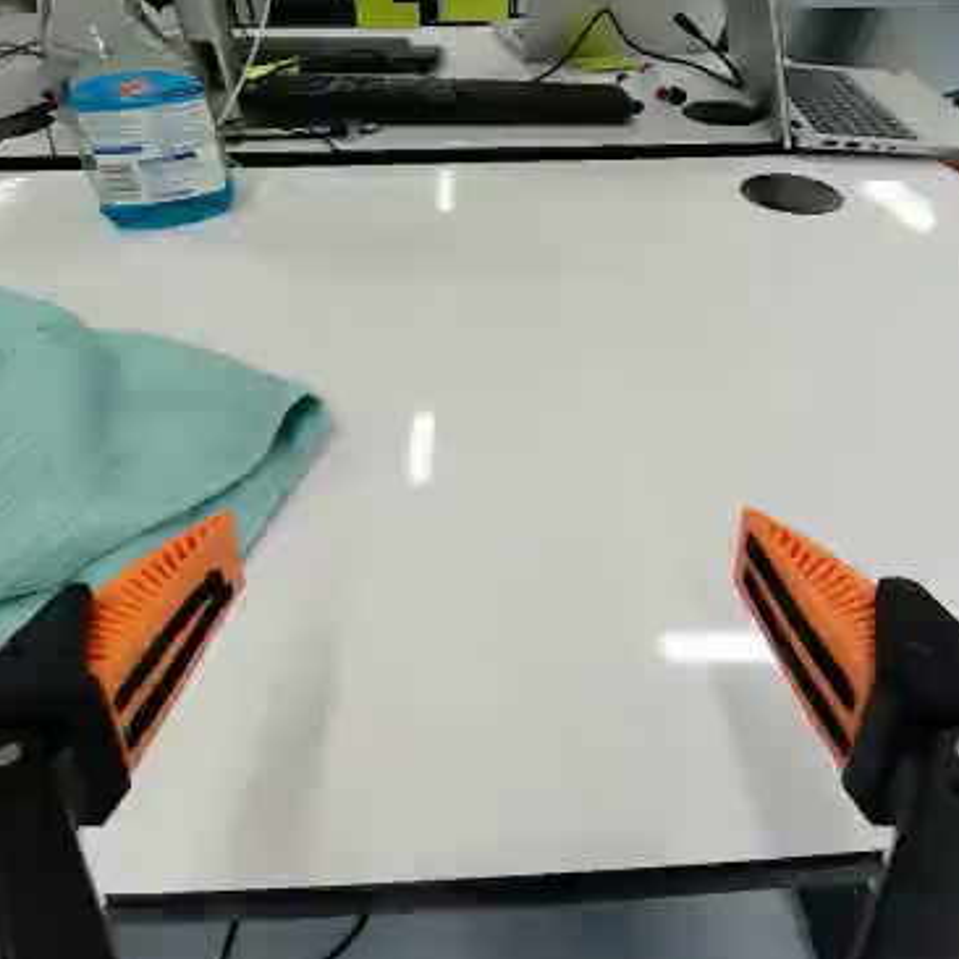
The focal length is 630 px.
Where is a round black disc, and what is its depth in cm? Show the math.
Position in the image: (792, 192)
Endpoints: (740, 193), (839, 193)
Apparent size = 839 - 740 = 99 px
Physical size ≈ 9.2 cm
Depth = focal length · physical size / apparent size = 630 · 9.2 / 99 = 58.5 cm
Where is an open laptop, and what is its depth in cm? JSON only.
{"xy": [847, 108], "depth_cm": 71.2}
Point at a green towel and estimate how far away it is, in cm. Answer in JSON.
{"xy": [51, 462], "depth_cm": 28.0}
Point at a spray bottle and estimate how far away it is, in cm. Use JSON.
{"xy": [142, 98], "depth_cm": 46.8}
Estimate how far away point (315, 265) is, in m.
0.484
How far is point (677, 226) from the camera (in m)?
0.535
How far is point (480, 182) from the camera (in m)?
0.611
